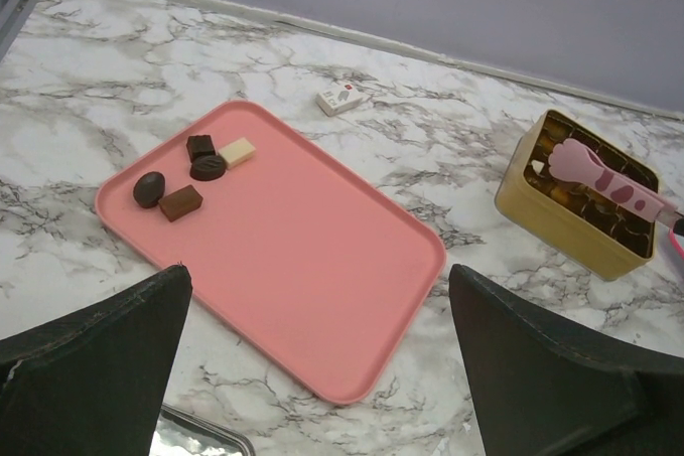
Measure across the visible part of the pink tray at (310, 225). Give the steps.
Actual span ≈ 30.9 cm
Edges: (159, 146), (402, 334)
Apparent span = √((402 - 159)² + (334 - 146)²) = 307 px
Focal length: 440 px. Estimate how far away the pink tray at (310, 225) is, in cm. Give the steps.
Distance from the camera = focal length · actual span / apparent span = 440 · 30.9 / 307 = 44.3 cm
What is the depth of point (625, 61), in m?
0.753
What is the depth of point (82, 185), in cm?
40.9
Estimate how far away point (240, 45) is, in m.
0.580
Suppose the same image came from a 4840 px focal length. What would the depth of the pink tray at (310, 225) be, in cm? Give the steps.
Distance from the camera = focal length · actual span / apparent span = 4840 · 30.9 / 307 = 487.2 cm
